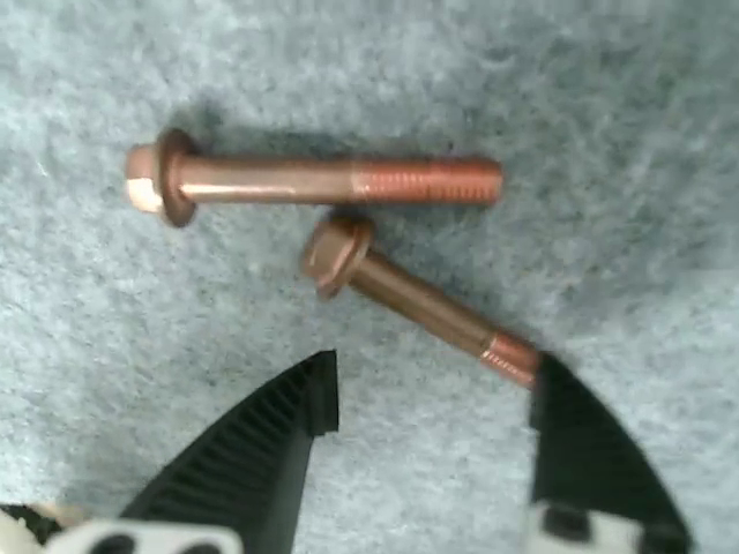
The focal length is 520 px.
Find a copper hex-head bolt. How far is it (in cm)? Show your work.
Location: (170, 179)
Edges: (126, 177), (501, 177)
Size in the image = 501 − 126 = 375 px
True size ≈ 7.5 cm
Distance = focal length × true size ÷ size in the image = 520 × 7.5 ÷ 375 = 10.4 cm
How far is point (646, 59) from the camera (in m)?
0.092
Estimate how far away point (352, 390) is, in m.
0.152
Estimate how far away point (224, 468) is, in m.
0.091
